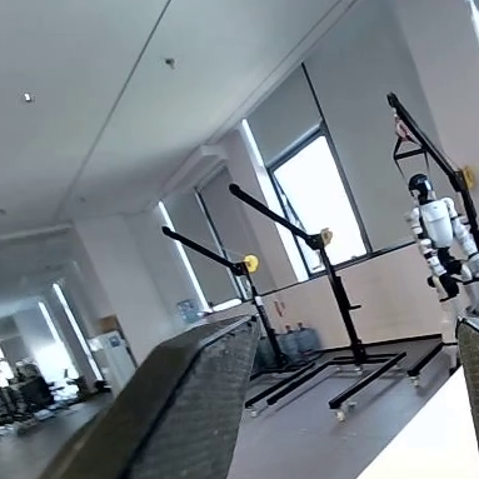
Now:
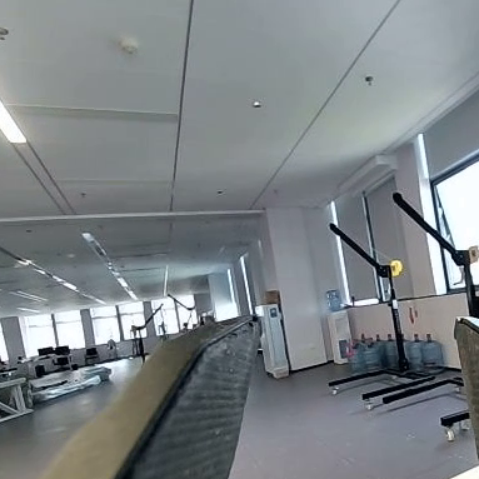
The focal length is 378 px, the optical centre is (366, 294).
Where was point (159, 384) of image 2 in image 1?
on the gripper
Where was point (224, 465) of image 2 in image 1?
on the gripper
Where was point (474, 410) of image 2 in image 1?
on the gripper
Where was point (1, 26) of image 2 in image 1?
out of view
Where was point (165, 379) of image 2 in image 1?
on the gripper
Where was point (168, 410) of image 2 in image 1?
on the gripper
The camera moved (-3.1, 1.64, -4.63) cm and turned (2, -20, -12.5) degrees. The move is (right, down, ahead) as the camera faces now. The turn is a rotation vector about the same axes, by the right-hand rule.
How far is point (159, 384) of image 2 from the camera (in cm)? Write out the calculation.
Same point in image 1: it moves with the camera, so can't triangulate
Estimated depth ≈ 6.5 cm
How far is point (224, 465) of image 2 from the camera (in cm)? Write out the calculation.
Same point in image 1: it moves with the camera, so can't triangulate
Estimated depth ≈ 8.1 cm
